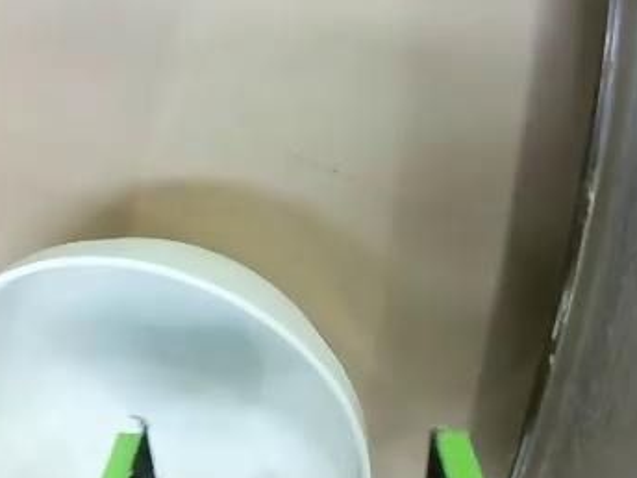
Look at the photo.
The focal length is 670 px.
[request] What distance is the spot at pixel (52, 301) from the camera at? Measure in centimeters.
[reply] 17.0
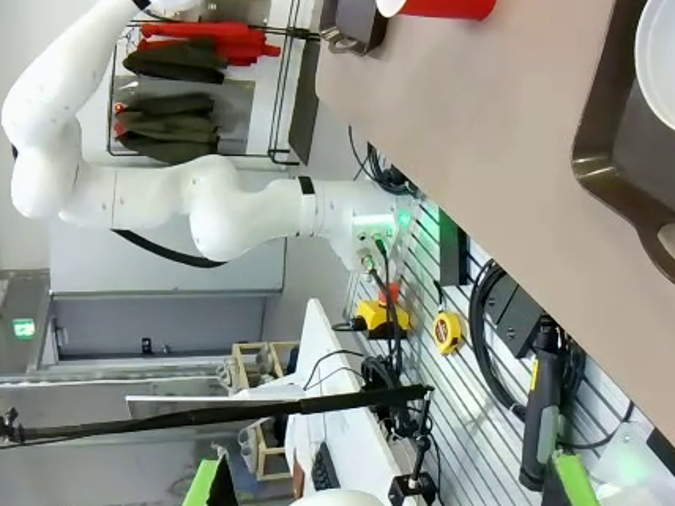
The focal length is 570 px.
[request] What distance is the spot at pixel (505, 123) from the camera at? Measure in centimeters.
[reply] 55.5
